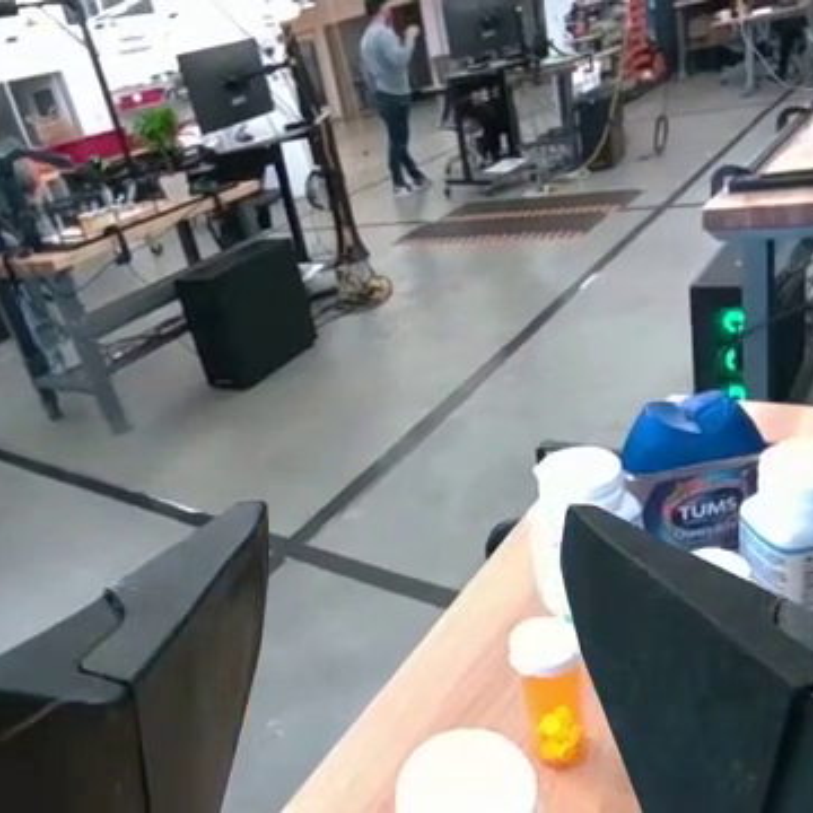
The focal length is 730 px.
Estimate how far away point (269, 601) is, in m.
2.019
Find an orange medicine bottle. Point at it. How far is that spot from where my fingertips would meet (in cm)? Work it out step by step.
Where the fingertips would meet: pixel (431, 540), depth ~ 11.0 cm
Orange medicine bottle: pixel (547, 662), depth ~ 28.3 cm
Ahead = object depth - fingertip depth = 28.3 - 11.0 = 17.3 cm
Right of the fingertips ~ 6.1 cm
Down from the fingertips ~ 7.8 cm
Total distance = sqrt(ahead**2 + right**2 + down**2) = sqrt(17.3**2 + 6.1**2 + 7.8**2) = 19.9 cm
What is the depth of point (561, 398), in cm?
269.6
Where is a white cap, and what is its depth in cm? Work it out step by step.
Location: (466, 771)
Opposite edges: (400, 771), (534, 771)
Span in the image = 534 - 400 = 134 px
Real span ~ 4.4 cm
Distance = focal length * real span / span in the image = 730 * 4.4 / 134 = 24.0 cm
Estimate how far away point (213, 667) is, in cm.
7.8
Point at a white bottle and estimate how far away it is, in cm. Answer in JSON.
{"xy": [798, 552], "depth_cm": 31.4}
